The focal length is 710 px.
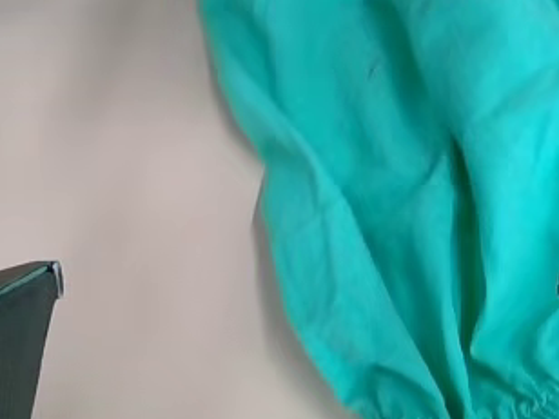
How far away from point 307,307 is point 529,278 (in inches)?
2.22

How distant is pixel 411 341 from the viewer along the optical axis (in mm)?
175

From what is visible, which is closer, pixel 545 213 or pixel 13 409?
pixel 13 409

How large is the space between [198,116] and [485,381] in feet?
0.473

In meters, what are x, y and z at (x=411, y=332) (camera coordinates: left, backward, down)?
(-0.033, -0.181, 0.031)

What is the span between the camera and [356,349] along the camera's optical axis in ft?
0.577

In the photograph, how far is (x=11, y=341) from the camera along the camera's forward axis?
8.4cm

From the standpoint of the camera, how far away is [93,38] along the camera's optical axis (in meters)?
0.292

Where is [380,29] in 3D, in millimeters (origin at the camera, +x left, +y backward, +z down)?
(-34, -243, -61)

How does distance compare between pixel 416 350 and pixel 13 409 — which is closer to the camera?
pixel 13 409

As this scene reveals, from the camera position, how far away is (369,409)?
17.2cm

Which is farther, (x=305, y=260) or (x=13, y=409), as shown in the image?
(x=305, y=260)

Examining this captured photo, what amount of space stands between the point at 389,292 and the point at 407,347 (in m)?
0.019

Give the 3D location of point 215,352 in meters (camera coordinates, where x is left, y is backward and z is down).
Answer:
(0.019, -0.207, 0.042)

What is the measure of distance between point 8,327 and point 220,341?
0.130 meters

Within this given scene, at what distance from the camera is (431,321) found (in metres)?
0.180

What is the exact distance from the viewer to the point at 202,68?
0.278 m

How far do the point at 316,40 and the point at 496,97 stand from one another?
0.075 meters

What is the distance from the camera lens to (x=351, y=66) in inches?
9.42

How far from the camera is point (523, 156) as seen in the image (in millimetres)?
184

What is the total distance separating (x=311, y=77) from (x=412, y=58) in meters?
0.034
